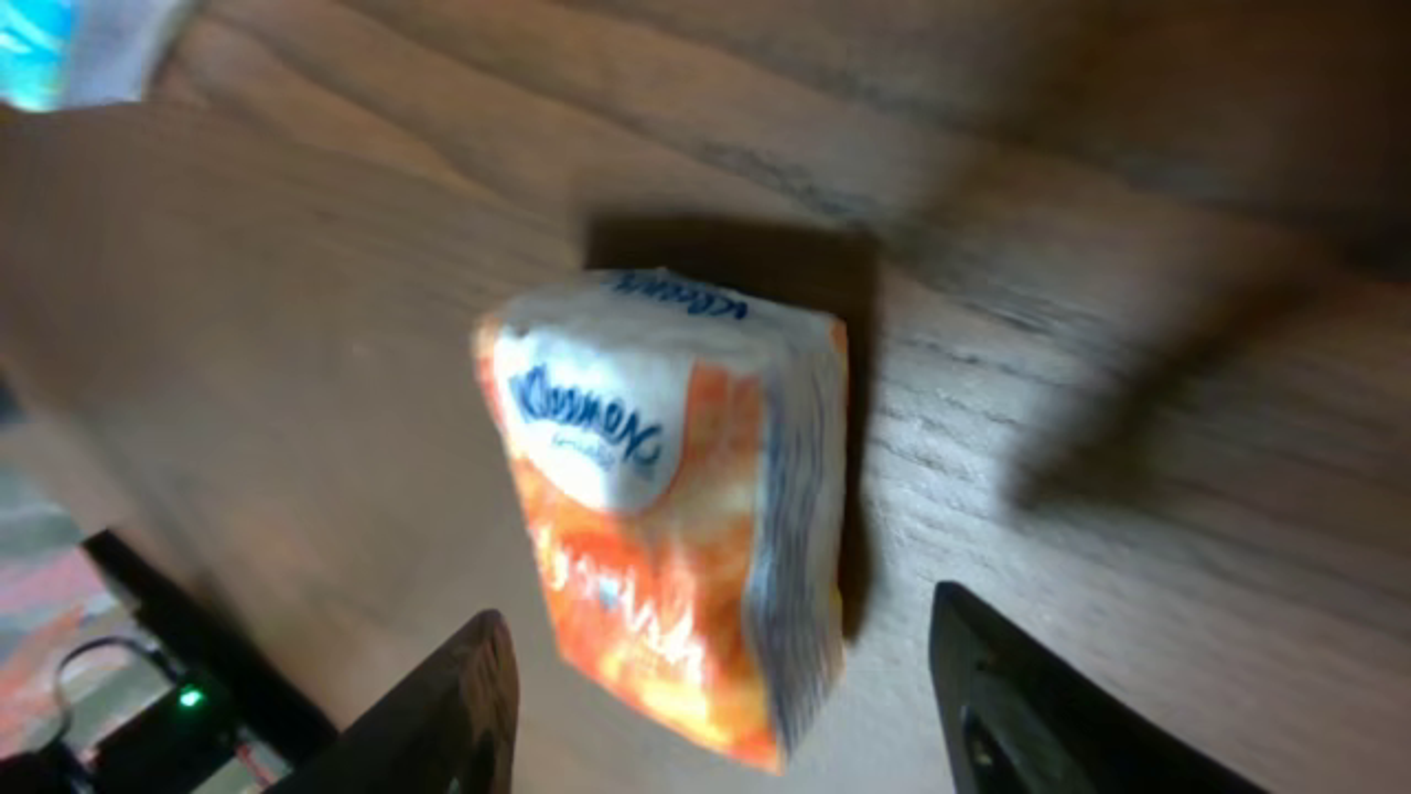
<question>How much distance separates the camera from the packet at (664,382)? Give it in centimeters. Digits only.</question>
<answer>8.7</answer>
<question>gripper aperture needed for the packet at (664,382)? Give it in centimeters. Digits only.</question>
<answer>4.8</answer>
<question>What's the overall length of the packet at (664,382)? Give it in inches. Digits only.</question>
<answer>2.7</answer>
